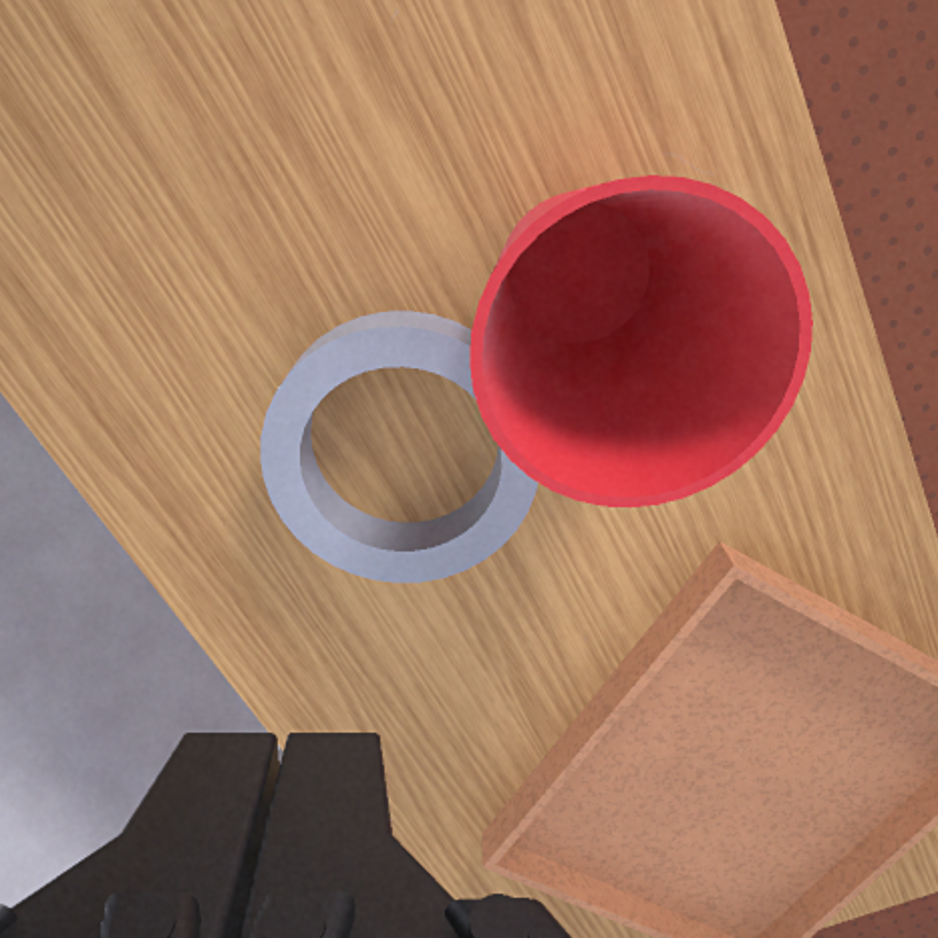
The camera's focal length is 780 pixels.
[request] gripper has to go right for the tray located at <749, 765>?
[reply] Yes
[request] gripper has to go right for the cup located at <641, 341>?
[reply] Yes
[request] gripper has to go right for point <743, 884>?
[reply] Yes
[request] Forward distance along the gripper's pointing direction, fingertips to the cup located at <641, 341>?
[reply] Approx. 20.3 cm
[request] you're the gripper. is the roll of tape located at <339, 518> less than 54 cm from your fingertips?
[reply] Yes
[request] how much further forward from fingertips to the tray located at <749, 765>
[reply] Approx. 22.3 cm
